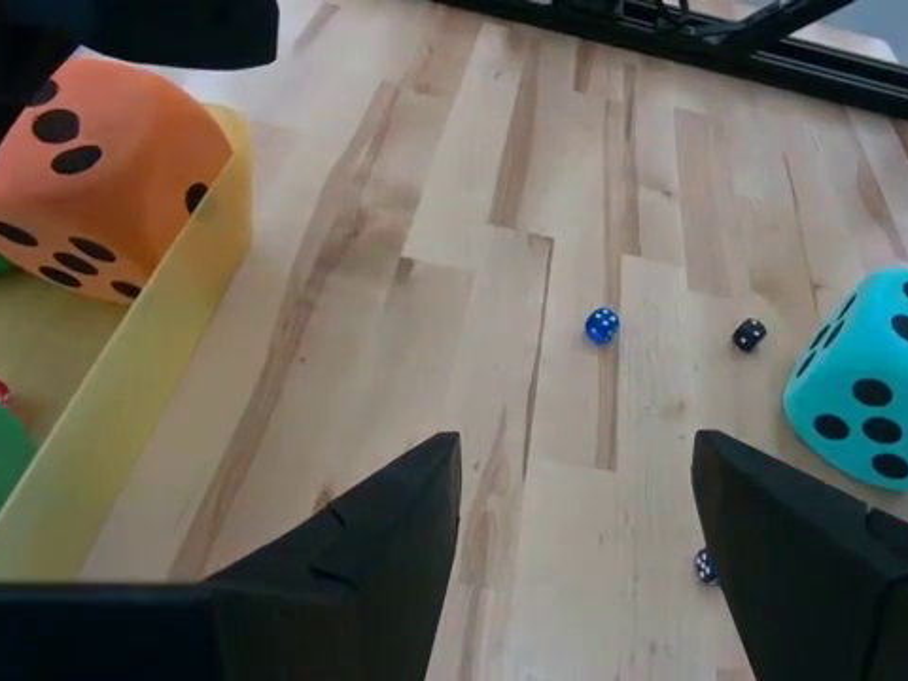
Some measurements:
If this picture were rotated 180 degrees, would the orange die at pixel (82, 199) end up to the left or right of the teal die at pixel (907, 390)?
right
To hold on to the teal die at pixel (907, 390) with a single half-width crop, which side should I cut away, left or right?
left
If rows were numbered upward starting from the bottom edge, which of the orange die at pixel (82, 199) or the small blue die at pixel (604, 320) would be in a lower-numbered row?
the small blue die
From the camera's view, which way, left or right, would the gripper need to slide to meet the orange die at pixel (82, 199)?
left
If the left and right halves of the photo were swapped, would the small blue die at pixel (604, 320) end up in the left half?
yes
